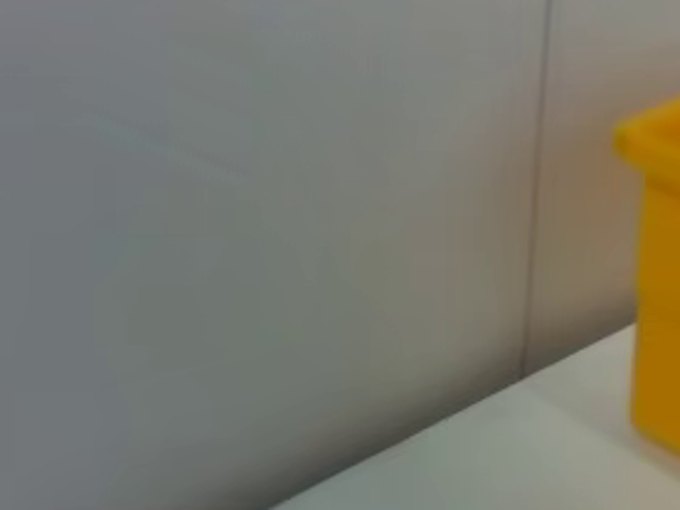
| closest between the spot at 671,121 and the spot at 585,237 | The spot at 671,121. |
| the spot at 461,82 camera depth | 495 mm. |
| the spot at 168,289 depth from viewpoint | 449 mm. |
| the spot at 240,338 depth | 477 mm. |
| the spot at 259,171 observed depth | 454 mm. |
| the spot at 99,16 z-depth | 394 mm. |
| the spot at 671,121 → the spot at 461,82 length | 67 mm. |
